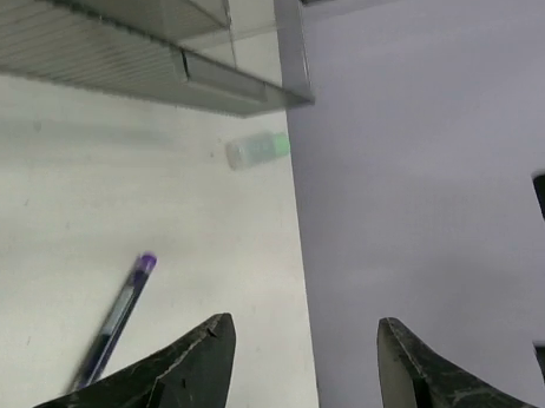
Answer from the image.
Operator check: the blue pen at pixel (x=105, y=335) left or right of TCP?
left
The blue pen at pixel (x=105, y=335) — how far ahead of the fingertips along the approach axis in meters? Roughly is fine. Digits only.
0.05
